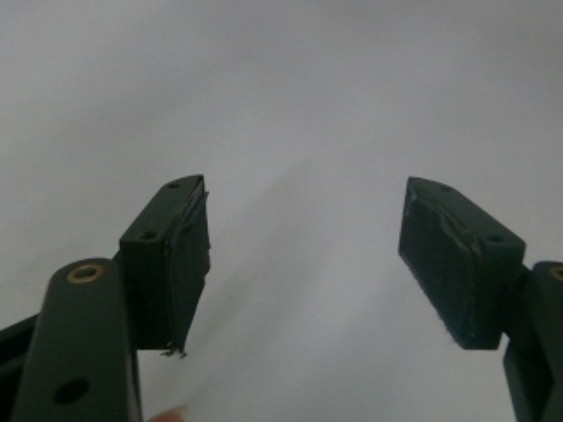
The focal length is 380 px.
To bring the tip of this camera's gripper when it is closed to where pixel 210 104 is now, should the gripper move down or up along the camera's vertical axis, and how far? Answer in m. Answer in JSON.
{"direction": "up", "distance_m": 0.046}

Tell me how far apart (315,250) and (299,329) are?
3.3 centimetres

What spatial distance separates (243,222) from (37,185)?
0.084m

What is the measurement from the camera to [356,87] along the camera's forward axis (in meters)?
0.199

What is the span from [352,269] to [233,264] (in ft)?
0.167

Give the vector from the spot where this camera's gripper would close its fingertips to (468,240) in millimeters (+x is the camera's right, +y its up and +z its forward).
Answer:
(35, -11, -28)

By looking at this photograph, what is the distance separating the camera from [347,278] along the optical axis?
161mm

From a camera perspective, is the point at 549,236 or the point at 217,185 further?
the point at 549,236

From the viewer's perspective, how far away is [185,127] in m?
0.173

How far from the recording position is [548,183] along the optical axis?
0.651ft

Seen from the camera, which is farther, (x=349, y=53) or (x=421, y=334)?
(x=349, y=53)

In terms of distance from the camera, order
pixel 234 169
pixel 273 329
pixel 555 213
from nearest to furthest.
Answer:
1. pixel 273 329
2. pixel 234 169
3. pixel 555 213

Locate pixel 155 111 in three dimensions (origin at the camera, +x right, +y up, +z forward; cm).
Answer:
(-5.7, 4.5, 17.4)

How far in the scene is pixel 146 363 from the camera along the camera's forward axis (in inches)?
5.39

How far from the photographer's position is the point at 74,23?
18.3 centimetres

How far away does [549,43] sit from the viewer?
0.781 ft

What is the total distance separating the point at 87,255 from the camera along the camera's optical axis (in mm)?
146

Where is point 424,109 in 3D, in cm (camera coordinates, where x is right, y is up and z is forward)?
(7.6, 5.4, 20.2)

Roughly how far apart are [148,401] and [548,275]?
0.126m

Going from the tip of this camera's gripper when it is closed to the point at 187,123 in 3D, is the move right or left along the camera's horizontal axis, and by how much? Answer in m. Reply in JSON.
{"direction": "left", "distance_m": 0.048}

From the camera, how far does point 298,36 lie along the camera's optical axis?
20.5 cm

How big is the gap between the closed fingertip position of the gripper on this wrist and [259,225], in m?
0.058

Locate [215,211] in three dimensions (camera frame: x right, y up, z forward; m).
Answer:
(-0.028, 0.000, 0.162)

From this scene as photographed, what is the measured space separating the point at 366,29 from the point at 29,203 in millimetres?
190

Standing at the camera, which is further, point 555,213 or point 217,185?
point 555,213

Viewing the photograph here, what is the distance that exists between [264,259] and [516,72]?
189mm

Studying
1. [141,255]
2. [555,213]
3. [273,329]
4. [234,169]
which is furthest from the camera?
[555,213]
